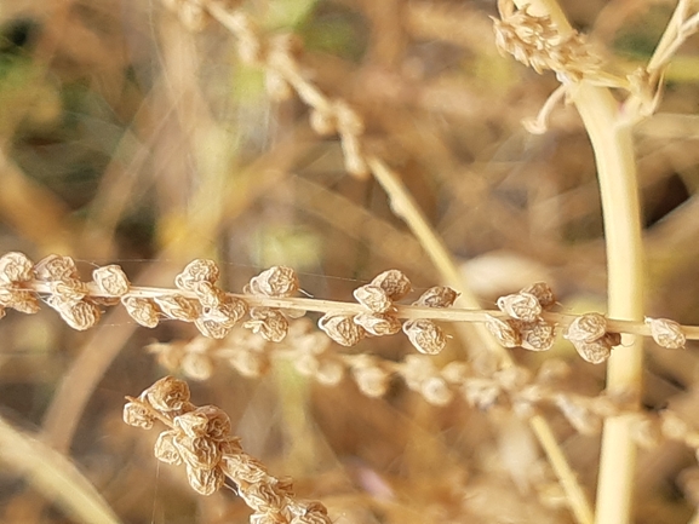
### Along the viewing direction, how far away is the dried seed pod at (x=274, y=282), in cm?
Roughly 5.9 centimeters from the viewpoint.

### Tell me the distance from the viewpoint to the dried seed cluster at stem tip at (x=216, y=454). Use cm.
Roughly 5.6 centimeters from the viewpoint.

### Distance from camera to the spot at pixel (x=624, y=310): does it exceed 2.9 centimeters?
Yes

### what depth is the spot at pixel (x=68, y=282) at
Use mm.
Estimated at 58 millimeters.

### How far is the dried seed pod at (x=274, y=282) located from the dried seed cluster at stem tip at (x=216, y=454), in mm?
Somewhere around 9 millimeters.

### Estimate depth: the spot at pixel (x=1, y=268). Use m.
0.058 meters from the camera.

